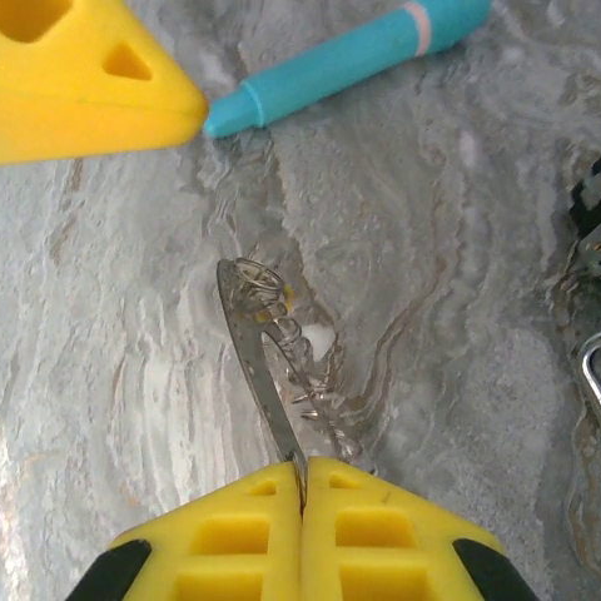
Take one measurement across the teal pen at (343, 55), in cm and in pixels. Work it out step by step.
Actual span ≈ 3.2 cm
Edge pixels: (336, 38), (355, 83)
Apparent span = √((355 - 336)² + (83 - 38)²) = 49 px
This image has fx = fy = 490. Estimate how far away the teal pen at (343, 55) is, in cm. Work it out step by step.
Distance from the camera = focal length × actual span / apparent span = 490 × 3.2 / 49 = 32.0 cm
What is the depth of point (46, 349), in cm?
26.9
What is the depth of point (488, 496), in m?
0.246
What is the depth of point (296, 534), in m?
0.066
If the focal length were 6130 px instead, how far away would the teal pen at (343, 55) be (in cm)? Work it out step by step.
Distance from the camera = focal length × actual span / apparent span = 6130 × 3.2 / 49 = 400.3 cm
